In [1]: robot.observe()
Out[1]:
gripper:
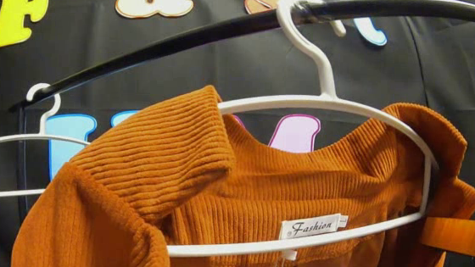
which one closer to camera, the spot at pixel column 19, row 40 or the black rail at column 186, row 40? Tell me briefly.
The black rail at column 186, row 40 sits closer.
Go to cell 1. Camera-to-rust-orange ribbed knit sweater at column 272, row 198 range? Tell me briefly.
That's 19.2 centimetres.
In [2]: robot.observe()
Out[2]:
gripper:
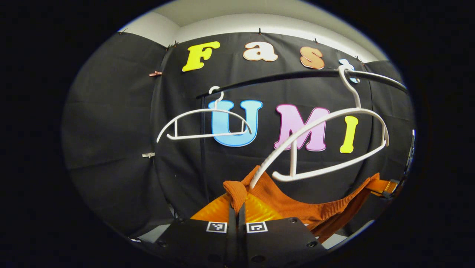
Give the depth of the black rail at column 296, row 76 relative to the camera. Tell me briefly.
Roughly 18.9 centimetres from the viewpoint.
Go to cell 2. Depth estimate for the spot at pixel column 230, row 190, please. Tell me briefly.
It's about 11.9 centimetres away.
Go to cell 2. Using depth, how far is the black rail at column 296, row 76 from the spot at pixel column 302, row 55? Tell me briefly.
Somewhere around 74.8 centimetres.
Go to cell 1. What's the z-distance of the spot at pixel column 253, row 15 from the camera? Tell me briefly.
20.2 centimetres or so.
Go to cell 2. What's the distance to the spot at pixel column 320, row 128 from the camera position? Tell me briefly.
That's 59.2 centimetres.
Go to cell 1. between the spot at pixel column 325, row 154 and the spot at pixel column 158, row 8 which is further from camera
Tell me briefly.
It would be the spot at pixel column 158, row 8.
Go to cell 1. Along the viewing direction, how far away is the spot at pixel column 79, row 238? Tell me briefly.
I'd estimate 10.3 centimetres.
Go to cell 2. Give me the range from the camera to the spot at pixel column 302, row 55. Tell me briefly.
Somewhere near 56.8 centimetres.
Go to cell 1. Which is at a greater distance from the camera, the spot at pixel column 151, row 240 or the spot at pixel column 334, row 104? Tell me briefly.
Looks like the spot at pixel column 334, row 104.
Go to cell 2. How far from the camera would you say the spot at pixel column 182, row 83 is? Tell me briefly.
Around 71.4 centimetres.
